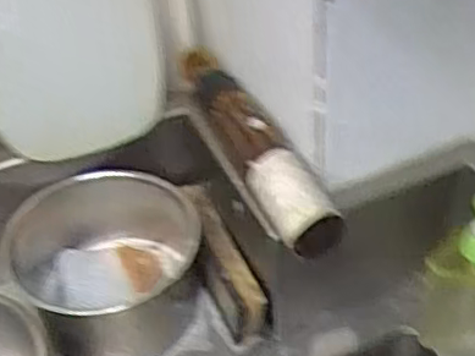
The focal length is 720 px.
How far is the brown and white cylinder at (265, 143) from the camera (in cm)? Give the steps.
Opposite edges: (185, 51), (327, 251)
Actual size ≈ 22.8 cm
Size in the image = √((327 − 185)² + (251 − 51)²) = 245 px
Distance = focal length × actual size ÷ size in the image = 720 × 22.8 ÷ 245 = 67.0 cm
